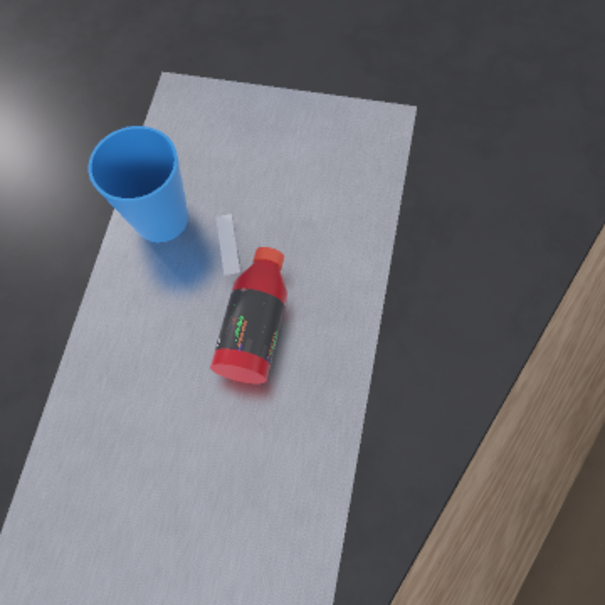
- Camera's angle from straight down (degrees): 23 degrees
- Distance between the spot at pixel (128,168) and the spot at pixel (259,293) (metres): 0.196 m
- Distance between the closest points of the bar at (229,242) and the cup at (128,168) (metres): 0.031 m
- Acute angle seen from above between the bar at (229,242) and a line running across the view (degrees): 80 degrees
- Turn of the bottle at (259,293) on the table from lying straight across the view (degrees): 77 degrees
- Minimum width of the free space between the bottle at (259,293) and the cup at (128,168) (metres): 0.088 m
